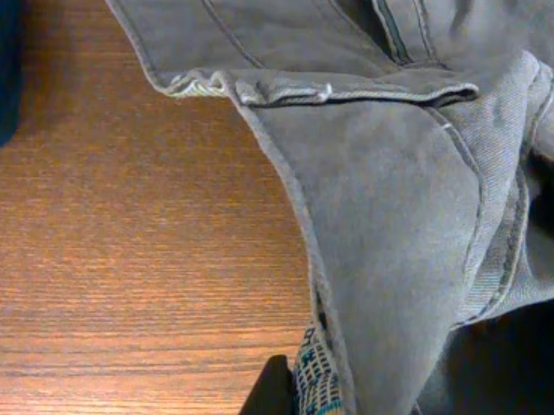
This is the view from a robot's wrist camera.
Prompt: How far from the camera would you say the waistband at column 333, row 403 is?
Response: Roughly 7.2 cm.

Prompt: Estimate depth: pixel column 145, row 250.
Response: The depth is 26.3 cm.

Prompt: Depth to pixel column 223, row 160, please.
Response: Somewhere near 26.4 cm.

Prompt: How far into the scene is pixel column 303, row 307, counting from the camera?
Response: Approximately 25.6 cm.

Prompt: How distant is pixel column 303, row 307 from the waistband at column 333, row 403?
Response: Best guess: 18.5 cm.

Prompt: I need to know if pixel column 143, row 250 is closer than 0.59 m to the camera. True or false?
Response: true

